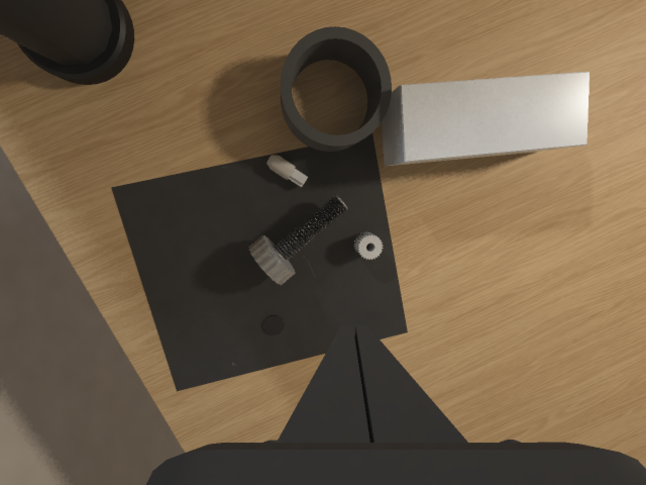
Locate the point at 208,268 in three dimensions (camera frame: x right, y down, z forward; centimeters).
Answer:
(-11.5, 2.6, 34.6)

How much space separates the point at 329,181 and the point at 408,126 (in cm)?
9.4

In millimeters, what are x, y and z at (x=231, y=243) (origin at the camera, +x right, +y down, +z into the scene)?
(-92, 1, 344)

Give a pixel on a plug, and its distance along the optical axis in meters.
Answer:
(286, 170), 0.325 meters

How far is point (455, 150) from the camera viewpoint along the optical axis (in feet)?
0.963

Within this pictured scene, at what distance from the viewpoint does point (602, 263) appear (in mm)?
396

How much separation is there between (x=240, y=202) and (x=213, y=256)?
61mm

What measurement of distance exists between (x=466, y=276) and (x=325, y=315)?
6.39 inches

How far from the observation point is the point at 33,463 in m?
0.515

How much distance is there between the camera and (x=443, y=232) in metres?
0.368

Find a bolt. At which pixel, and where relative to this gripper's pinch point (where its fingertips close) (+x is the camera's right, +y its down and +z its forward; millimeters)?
[293, 243], offset (-38, -29, 211)

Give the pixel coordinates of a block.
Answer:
(486, 117)

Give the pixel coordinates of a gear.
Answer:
[371, 248]

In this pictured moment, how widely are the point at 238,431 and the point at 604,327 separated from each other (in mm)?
444

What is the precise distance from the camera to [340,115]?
1.104ft

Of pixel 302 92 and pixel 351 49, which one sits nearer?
pixel 351 49

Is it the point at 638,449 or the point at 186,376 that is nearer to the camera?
the point at 186,376

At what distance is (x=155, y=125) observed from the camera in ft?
1.047

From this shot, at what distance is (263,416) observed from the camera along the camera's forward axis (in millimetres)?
379

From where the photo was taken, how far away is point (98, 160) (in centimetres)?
31.8

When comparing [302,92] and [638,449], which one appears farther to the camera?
[638,449]
